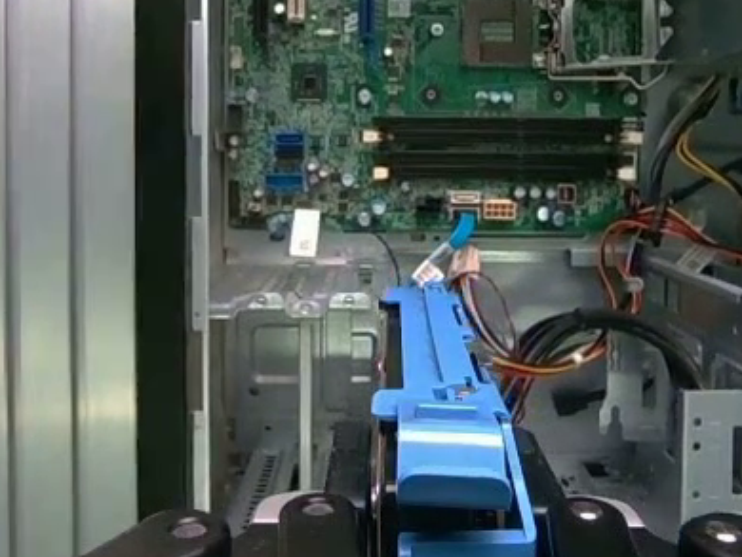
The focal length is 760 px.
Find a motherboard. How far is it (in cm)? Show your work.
Pixel: (444, 21)
Edges: (227, 20), (659, 30)
Size in the image = sqrt((659 - 227)^2 + (30 - 20)^2) = 432 px
Real size: about 24.8 cm
Depth = focal length * real size / size in the image = 760 * 24.8 / 432 = 43.6 cm
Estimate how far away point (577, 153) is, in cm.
44.2
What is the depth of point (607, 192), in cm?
44.9
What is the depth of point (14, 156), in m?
0.46
